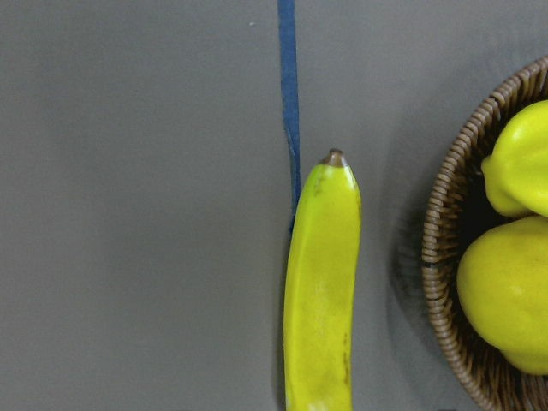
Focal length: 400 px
What's the depth of the point at (128,231) in this frame? [m] No need to be exact.

0.23

So how far away from us is the point at (309,366) in this picture? [m] No need to be exact.

0.21

How far from the camera would you say the point at (388,121) is? [m] No need to be exact.

0.24

How far do you reckon the point at (290,119) is from the point at (388,121)? [m] No need to be exact.

0.06

